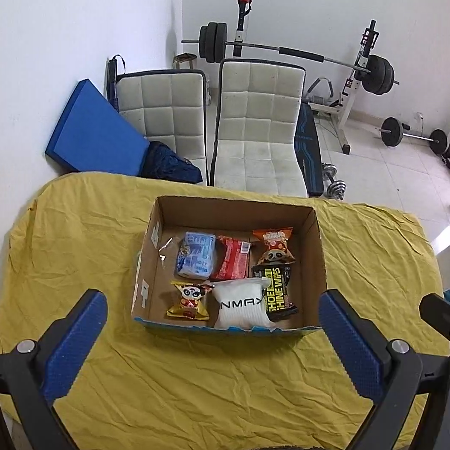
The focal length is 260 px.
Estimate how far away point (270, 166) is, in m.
1.15
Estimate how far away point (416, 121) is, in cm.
197.8
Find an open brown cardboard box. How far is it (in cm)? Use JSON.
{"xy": [316, 248], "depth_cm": 47.6}
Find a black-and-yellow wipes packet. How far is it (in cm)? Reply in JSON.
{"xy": [276, 293], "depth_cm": 48.3}
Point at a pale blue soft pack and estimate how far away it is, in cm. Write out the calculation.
Position in the image: (195, 256)
Edge pixels: (177, 253), (215, 258)
Apparent size = √((215 - 177)² + (258 - 253)²) = 38 px
True size ≈ 8.1 cm
Depth = focal length · true size / apparent size = 260 · 8.1 / 38 = 55.4 cm
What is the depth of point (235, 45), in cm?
155.7
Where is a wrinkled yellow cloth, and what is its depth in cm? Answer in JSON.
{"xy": [124, 385], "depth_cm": 38.8}
